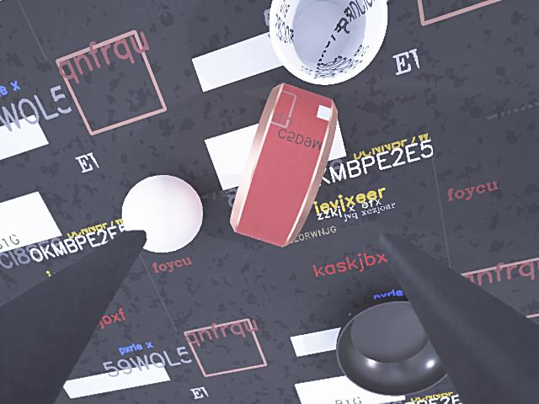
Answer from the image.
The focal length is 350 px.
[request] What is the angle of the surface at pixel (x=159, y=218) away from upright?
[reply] 68°.
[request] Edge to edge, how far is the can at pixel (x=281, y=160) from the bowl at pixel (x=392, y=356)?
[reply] 8cm.
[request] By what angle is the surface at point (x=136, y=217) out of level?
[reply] 23°.
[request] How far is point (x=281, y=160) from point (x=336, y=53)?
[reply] 10cm.
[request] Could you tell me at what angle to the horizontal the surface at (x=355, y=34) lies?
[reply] 77°.
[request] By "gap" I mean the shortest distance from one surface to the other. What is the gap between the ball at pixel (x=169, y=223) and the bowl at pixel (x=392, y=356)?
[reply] 12cm.
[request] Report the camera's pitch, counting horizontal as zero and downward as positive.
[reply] 69°.
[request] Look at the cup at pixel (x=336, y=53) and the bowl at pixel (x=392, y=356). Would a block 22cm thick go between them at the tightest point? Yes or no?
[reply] No.
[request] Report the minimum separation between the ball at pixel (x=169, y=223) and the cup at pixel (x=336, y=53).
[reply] 10cm.
